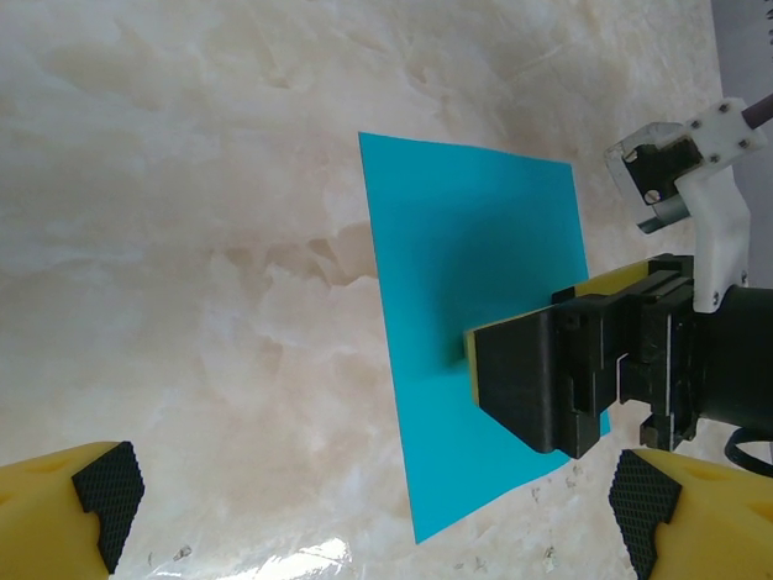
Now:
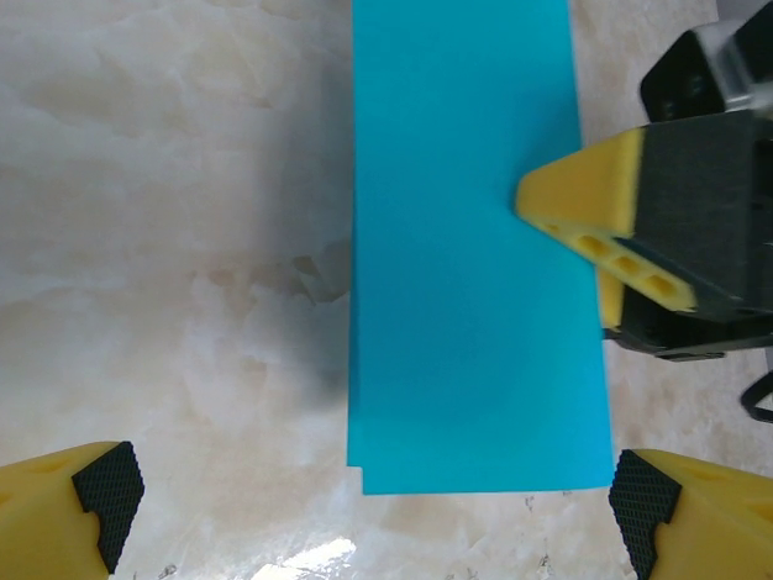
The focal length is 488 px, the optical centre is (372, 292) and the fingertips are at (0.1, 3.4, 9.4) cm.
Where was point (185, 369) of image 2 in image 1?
[202, 347]
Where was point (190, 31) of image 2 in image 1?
[209, 5]
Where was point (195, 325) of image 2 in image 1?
[212, 303]
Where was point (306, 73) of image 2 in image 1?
[323, 55]
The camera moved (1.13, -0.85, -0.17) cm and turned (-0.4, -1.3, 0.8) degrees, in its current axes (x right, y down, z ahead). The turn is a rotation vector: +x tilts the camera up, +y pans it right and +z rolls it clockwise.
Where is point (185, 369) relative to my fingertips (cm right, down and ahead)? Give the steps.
Same point in image 1: (202, 347)
Lens distortion: small
With the camera's turn undone = (202, 347) rotated by (0.4, 1.3, -0.8) degrees = (215, 345)
Shift in x = 215 - 185 = 30 px
Pixels from centre = 215 - 372 = -157 px
Depth = (focal length × move right - pixels from centre × move ahead) / shift = (488 × 1.13 - (-157) × (-0.17)) / 30 = (551.44 - 26.69) / 30 = 524.75 / 30 = 17.5 cm
Right of the camera = (x - centre x) × depth / focal length = (185 - 372) × 17.5 / 488 = -6.7 cm
Down from the camera = (y - centre y) × depth / focal length = (369 - 292) × 17.5 / 488 = 2.8 cm
Offset = (right, down, depth) - fingertips = (-6.7, 2.8, 17.5) - (0.1, 3.4, 9.4) = (-6.8, -0.6, 8.1) cm
Would closing now pinch that exact spot? no
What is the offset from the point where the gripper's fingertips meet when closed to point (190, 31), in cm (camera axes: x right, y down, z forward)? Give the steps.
Same point in image 1: (209, 5)
Lens distortion: small
With the camera's turn undone = (209, 5) rotated by (0.4, 1.3, -0.8) degrees = (217, 5)
Shift in x = 217 - 190 = 27 px
Pixels from centre = 217 - 372 = -155 px
Depth = (focal length × move right - pixels from centre × move ahead) / shift = (488 × 1.13 - (-155) × (-0.17)) / 27 = (551.44 - 26.35) / 27 = 525.09 / 27 = 19.4 cm
Right of the camera = (x - centre x) × depth / focal length = (190 - 372) × 19.4 / 488 = -7.2 cm
Down from the camera = (y - centre y) × depth / focal length = (31 - 292) × 19.4 / 488 = -10.4 cm
Offset = (right, down, depth) - fingertips = (-7.2, -10.4, 19.4) - (0.1, 3.4, 9.4) = (-7.3, -13.8, 10.0) cm
Would closing now pinch that exact spot? no
